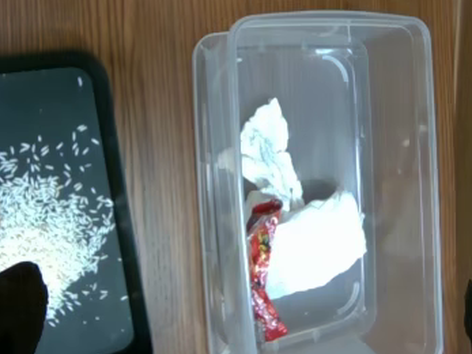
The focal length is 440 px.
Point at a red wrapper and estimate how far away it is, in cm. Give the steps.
Pixel: (267, 211)
Edges: (263, 203), (269, 341)
Size in pixels = √((269 - 263)² + (341 - 203)²) = 138 px
True size ≈ 12.7 cm
Depth = focal length × true size / size in pixels = 440 × 12.7 / 138 = 40.5 cm
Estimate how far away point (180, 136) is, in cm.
40.3
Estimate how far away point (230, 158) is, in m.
0.33
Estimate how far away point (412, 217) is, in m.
0.42
